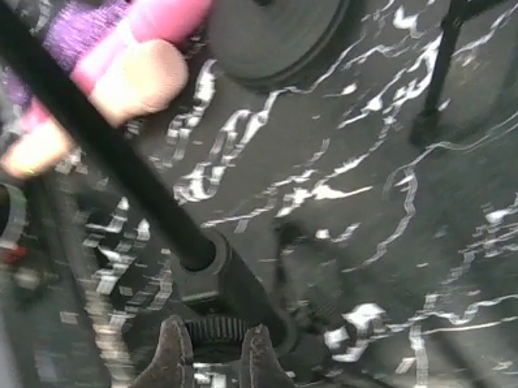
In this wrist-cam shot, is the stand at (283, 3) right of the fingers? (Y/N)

Y.

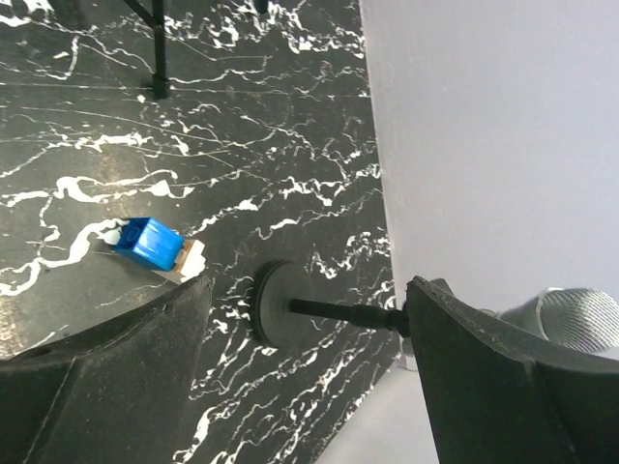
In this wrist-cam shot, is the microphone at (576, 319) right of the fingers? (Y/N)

Y.

